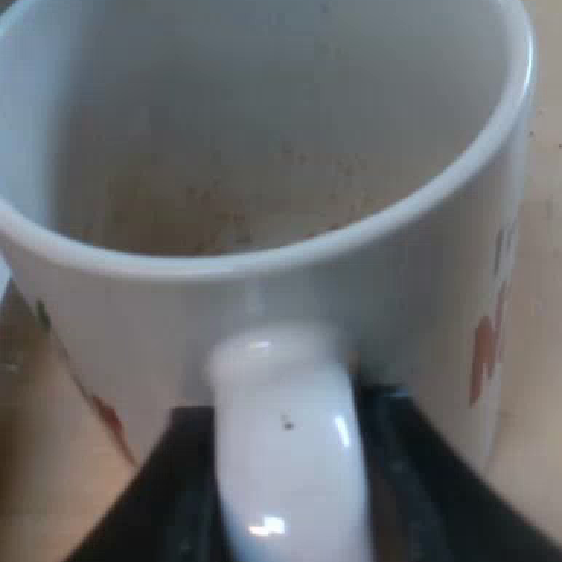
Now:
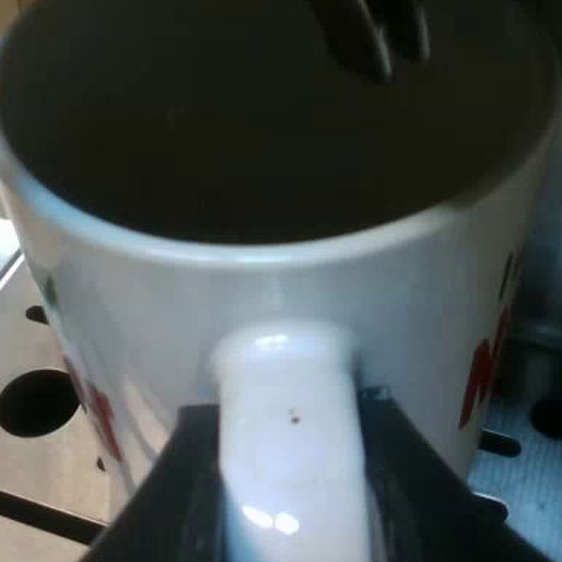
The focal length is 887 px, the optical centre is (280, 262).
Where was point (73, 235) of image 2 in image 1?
moved
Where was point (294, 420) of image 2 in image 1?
moved
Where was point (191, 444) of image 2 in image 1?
on the gripper
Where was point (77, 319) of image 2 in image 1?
moved
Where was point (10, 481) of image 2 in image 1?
out of view
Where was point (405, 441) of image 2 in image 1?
on the gripper
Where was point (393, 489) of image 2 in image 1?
on the gripper
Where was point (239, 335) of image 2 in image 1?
moved
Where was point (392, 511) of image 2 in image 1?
on the gripper
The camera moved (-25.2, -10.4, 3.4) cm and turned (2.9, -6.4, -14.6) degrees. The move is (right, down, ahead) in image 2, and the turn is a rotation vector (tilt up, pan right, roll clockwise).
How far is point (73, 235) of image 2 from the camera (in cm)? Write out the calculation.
In image 1: it moved, so can't triangulate
Depth ≈ 10.6 cm
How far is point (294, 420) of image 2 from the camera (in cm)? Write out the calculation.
In image 1: it moved, so can't triangulate
Depth ≈ 9.8 cm
